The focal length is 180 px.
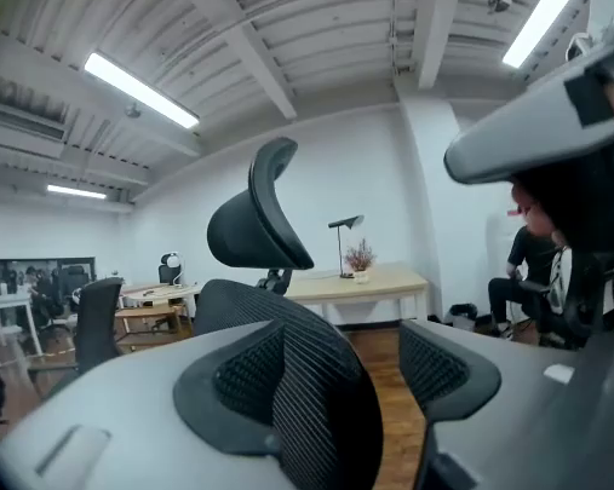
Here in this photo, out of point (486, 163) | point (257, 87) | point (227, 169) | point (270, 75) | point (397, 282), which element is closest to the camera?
point (486, 163)

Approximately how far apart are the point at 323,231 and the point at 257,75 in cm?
170.5

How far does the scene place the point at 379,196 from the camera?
1771mm

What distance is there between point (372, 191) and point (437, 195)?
0.667m

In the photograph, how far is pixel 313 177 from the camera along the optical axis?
2.001 m

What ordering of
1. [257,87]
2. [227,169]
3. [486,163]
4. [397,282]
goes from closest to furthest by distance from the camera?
[486,163] < [397,282] < [257,87] < [227,169]

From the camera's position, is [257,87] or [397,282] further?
[257,87]

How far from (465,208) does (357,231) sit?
3.593 ft

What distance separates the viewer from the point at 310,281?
1.477m

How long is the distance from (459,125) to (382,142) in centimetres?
96.5

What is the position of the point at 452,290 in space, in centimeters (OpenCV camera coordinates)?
(131.3, 44.8, 133.8)

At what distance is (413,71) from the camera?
1.343m

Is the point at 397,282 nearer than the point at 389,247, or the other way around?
the point at 397,282

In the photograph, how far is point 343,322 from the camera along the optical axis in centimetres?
192.2

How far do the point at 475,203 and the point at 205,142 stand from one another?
11.719ft

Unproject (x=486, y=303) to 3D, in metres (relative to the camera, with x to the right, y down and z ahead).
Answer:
(1.670, 0.594, 1.206)

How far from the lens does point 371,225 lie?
71.56 inches

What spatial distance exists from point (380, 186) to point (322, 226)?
76.4 cm

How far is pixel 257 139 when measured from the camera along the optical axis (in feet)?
7.278

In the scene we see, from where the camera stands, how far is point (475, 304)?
1251 millimetres

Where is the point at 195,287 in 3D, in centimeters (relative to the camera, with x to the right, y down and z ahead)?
(-120.9, 45.8, 187.0)

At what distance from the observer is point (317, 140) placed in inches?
77.28
